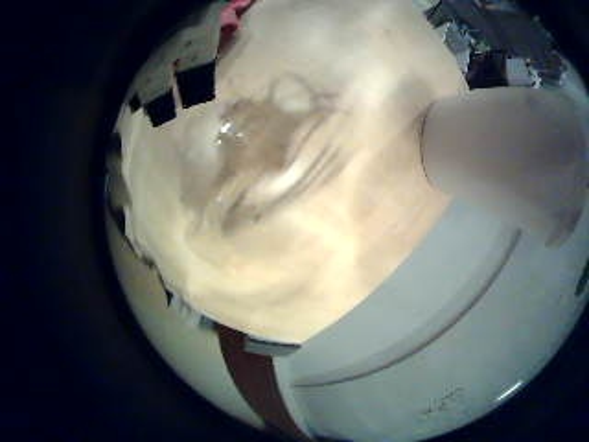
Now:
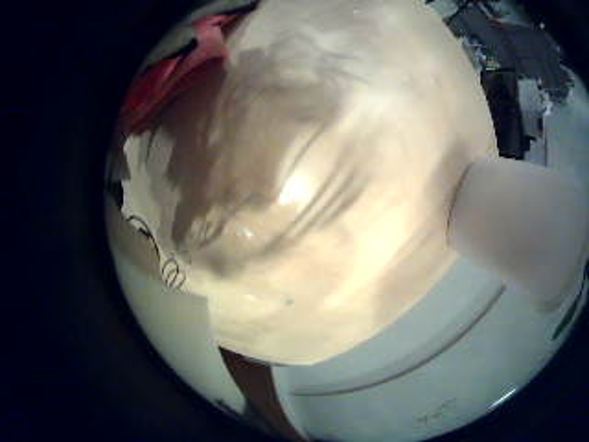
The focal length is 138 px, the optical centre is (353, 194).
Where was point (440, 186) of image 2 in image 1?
[401, 109]
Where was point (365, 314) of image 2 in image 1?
[343, 257]
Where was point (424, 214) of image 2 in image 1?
[387, 132]
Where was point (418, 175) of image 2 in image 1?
[373, 93]
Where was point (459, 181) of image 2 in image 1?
[424, 111]
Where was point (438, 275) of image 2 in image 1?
[425, 224]
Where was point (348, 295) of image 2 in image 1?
[318, 219]
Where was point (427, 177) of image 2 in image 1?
[384, 97]
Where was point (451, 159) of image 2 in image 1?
[410, 88]
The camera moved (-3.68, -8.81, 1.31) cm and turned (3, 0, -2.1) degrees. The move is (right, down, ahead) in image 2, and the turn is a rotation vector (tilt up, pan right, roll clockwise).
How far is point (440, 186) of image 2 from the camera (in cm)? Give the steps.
Same point in image 1: (401, 109)
Lens distortion: too large to triangulate
Estimated depth ≈ 14.5 cm
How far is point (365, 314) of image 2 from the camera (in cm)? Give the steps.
Same point in image 1: (343, 257)
Lens distortion: too large to triangulate
Estimated depth ≈ 17.7 cm
